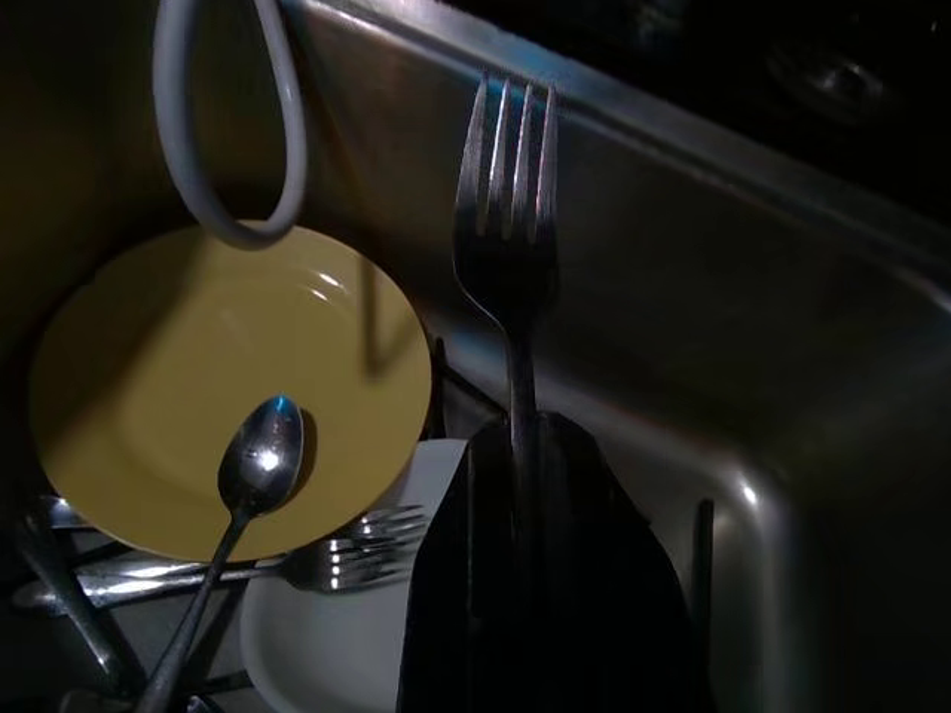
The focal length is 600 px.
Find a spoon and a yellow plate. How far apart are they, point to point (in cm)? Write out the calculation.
Spoon: at (259, 468), depth ≈ 31.6 cm
Yellow plate: at (193, 327), depth ≈ 35.6 cm
Difference across the image ≈ 9.3 cm
Depth difference = 35.6 - 31.6 = 4.0 cm
Straight-line distance = sqrt(difference across the image^2 + depth difference^2) = sqrt(9.3^2 + 4.0^2) = 10.1 cm
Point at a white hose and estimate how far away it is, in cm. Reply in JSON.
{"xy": [199, 204], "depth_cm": 22.5}
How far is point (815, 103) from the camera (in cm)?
32.8
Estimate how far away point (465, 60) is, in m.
0.315
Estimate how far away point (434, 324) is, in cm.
41.9
